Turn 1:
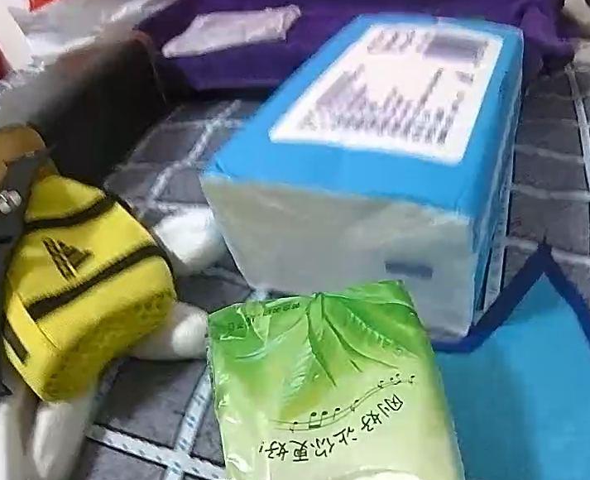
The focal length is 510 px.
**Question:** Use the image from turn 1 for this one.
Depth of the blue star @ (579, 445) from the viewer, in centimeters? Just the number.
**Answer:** 12.1

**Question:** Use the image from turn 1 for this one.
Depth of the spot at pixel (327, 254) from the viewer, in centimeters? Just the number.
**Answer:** 16.5

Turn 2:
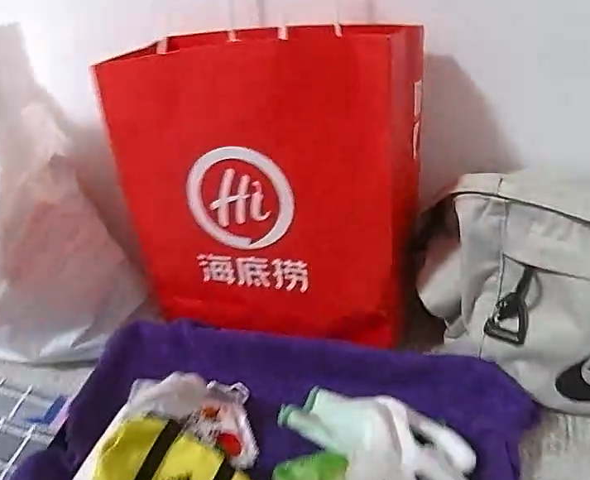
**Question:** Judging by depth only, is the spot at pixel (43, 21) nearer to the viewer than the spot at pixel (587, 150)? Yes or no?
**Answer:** no

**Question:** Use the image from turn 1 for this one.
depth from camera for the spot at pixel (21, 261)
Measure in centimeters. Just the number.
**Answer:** 17.5

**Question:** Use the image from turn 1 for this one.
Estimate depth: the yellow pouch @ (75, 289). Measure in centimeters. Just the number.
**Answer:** 17.0

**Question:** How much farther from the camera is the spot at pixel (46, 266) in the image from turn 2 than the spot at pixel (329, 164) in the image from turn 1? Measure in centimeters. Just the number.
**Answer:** 25.6

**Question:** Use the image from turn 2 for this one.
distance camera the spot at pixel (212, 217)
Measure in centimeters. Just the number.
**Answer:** 40.0

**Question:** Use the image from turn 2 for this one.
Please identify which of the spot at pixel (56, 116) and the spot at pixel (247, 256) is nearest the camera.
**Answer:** spot at pixel (247, 256)

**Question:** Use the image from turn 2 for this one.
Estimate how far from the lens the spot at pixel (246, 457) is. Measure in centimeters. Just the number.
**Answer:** 34.3

